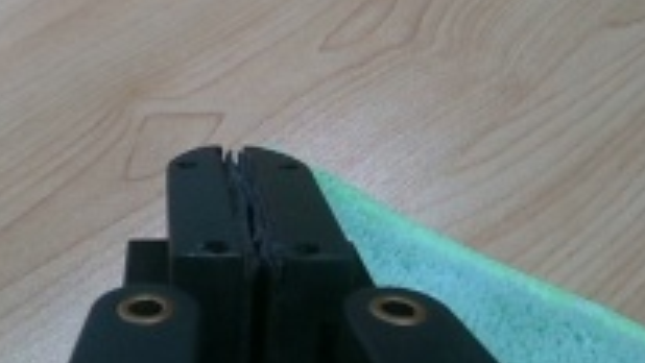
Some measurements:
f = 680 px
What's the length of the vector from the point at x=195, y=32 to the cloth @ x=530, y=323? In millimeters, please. 110 millimeters.
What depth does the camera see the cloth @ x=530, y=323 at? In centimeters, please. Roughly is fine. 15 centimeters.
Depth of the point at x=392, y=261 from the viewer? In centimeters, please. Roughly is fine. 16 centimeters.
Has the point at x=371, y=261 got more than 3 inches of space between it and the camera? Yes.
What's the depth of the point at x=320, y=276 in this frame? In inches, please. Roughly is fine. 3 inches.
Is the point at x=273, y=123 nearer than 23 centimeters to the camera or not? Yes.
